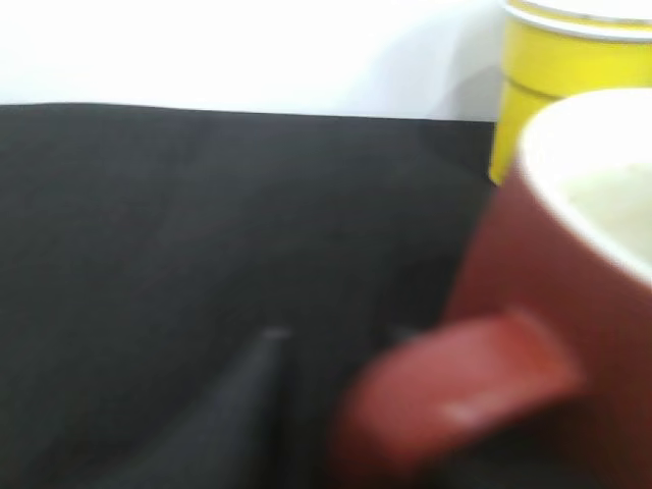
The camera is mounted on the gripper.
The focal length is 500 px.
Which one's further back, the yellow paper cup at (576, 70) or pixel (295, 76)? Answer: pixel (295, 76)
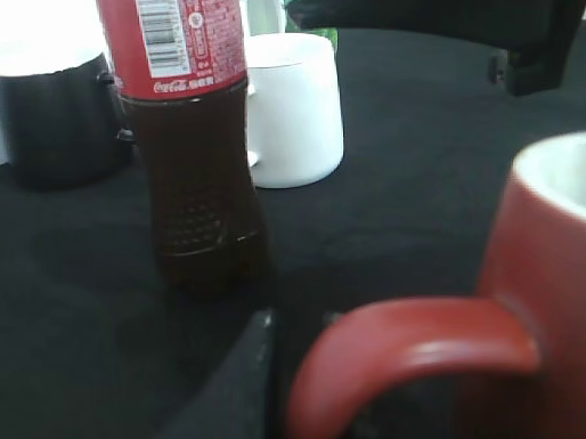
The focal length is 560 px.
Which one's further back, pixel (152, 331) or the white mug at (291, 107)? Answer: the white mug at (291, 107)
